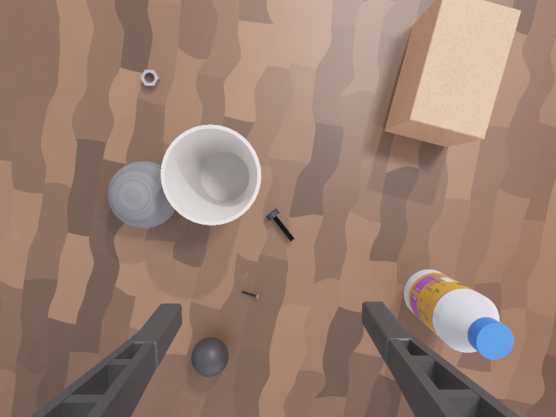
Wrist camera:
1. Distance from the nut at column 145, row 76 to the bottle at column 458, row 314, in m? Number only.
0.380
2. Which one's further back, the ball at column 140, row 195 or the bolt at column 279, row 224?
bolt
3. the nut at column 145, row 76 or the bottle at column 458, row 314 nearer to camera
bottle
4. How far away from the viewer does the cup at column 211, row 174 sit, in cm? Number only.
39.4
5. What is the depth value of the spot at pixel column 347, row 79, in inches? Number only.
15.5
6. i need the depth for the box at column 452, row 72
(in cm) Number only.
32.2
